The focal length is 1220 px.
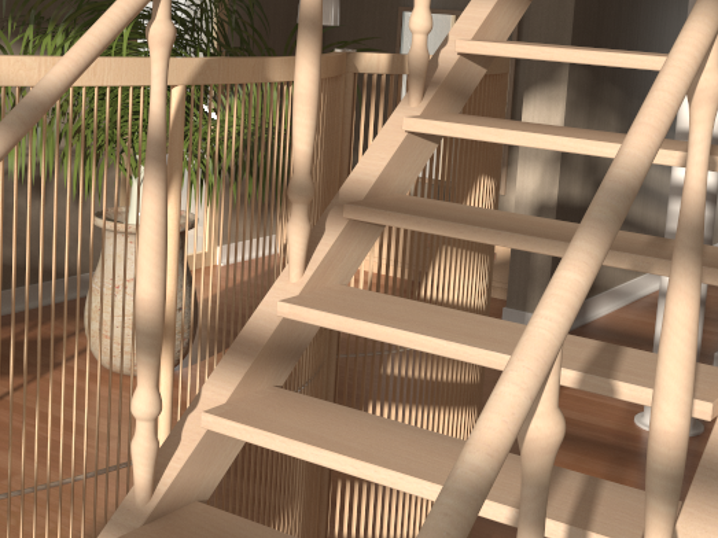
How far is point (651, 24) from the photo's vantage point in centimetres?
728

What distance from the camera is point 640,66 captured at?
254cm

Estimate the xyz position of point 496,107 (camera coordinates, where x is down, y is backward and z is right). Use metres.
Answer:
(-0.45, -3.40, 0.39)

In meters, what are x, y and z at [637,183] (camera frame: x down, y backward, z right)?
(-0.09, -1.32, 0.30)

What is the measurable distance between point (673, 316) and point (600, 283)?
228 inches

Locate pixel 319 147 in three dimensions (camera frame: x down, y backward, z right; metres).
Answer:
(-0.28, -2.77, -0.09)

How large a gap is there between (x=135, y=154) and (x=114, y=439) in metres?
1.37

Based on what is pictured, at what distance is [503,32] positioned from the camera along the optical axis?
2.97 m

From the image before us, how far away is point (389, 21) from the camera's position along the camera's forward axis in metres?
8.19

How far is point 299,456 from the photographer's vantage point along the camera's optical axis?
2.12m

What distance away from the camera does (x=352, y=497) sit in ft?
14.6

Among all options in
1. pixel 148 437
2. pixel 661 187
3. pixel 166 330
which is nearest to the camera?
pixel 148 437

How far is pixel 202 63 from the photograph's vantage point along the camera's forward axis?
231 centimetres

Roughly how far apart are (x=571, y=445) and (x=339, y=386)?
1.14m

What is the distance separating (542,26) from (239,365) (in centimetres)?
451

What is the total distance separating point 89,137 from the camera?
5336 mm

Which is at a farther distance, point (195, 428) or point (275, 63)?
point (275, 63)

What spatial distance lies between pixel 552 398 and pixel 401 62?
1907 mm

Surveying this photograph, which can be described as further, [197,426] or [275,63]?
[275,63]

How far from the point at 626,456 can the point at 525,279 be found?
185 centimetres

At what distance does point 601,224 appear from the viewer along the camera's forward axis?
4.20 ft

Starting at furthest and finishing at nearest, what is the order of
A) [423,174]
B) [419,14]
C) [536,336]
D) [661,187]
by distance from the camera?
[661,187]
[423,174]
[419,14]
[536,336]

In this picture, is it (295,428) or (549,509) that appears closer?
(549,509)
